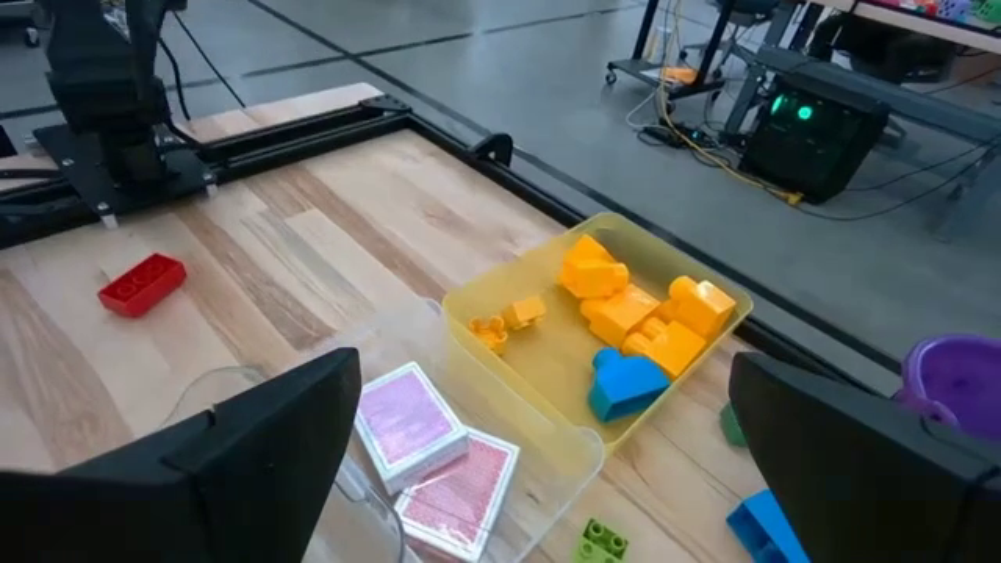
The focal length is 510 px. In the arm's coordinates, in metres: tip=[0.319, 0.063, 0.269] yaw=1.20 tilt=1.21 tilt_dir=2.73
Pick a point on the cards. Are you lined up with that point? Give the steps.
Cards: pixel (409, 421)
Where the gripper would land if lowered vertically: below the picture
Gap right in the picture ≈ -0.053 m
Gap up in the picture ≈ 0.148 m
Picture right, in the arm's axes = (cos(yaw), sin(yaw)) = (cos(1.20), sin(1.20)) = (0.362, 0.932)
Picture up, in the arm's axes = (-sin(yaw), cos(yaw)) = (-0.932, 0.362)
Move = gap right × picture right + gap up × picture up = -0.053 × (0.362, 0.932) + 0.148 × (-0.932, 0.362) = (-0.157, 0.004) m
New position = tip + move = (0.319, 0.063) + (-0.157, 0.004) = (0.162, 0.067) m
Distance to move = √((-0.157)² + 0.004²) = 0.157 m
Lined up (within 0.02 m)? 0.157 ≥ 0.02, so no
